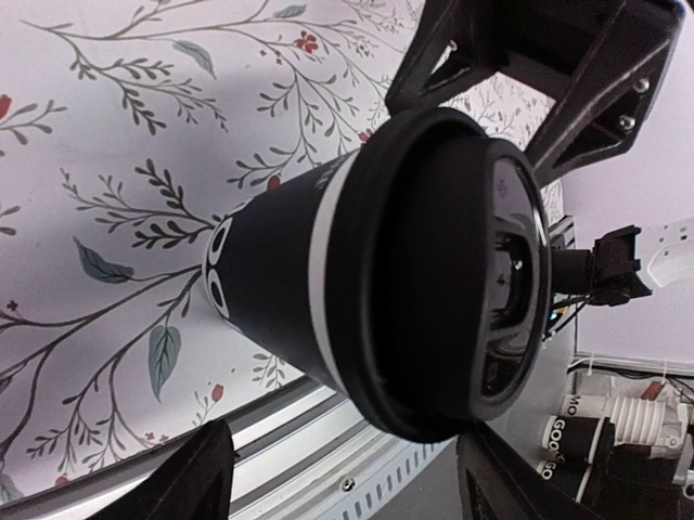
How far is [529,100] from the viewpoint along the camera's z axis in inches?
18.03

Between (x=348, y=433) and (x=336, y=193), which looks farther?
(x=348, y=433)

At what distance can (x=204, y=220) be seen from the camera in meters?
0.155

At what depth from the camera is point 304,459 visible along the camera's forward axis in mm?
189

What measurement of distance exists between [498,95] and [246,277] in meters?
0.385

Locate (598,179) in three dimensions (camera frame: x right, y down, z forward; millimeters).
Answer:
(456, -136, 547)

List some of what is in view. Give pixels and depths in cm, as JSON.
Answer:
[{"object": "cup", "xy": [412, 261], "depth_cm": 7.1}]

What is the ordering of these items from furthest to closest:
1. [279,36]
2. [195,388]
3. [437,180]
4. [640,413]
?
[640,413] > [279,36] > [195,388] > [437,180]

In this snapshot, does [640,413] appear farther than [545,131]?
Yes

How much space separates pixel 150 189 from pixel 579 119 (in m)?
0.160

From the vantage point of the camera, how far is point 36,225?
10.5 centimetres

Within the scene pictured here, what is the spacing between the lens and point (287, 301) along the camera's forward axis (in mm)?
89

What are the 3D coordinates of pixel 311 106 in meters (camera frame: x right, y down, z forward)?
(-0.018, -0.083, 0.195)

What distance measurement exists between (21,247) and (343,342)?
125 millimetres

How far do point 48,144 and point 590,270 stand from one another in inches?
20.47

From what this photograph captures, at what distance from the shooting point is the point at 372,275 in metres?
0.071

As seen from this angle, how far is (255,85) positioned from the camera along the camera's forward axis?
0.558 ft

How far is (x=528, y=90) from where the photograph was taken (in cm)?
45.8
